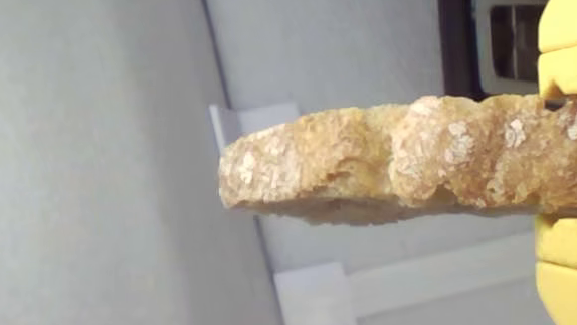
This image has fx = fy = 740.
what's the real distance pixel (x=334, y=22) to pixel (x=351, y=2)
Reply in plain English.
They're about 0.029 m apart.

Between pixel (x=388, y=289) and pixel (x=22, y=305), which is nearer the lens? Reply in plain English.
The nearer one is pixel (x=22, y=305).

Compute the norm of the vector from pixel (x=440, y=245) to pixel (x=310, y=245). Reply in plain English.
About 0.128 m.

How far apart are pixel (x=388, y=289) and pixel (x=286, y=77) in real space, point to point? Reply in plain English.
Around 0.223 m.

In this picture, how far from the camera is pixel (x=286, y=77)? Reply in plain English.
Close to 0.744 m.

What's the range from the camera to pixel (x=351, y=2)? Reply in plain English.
I'd estimate 0.778 m.

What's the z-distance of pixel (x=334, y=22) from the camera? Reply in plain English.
0.768 m or so.

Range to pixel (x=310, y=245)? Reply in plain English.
About 0.719 m from the camera.

